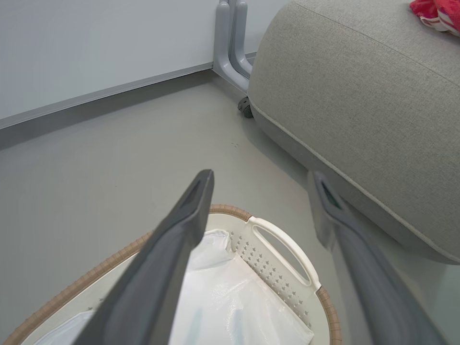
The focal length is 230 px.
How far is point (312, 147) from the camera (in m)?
0.458
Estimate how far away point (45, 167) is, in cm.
44.5
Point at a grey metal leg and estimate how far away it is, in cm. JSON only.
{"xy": [222, 43], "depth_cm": 65.0}
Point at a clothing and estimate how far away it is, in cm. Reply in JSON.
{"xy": [454, 19], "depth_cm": 31.0}
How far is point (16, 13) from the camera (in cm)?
33.2
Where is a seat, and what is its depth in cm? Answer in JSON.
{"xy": [401, 119], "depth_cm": 32.9}
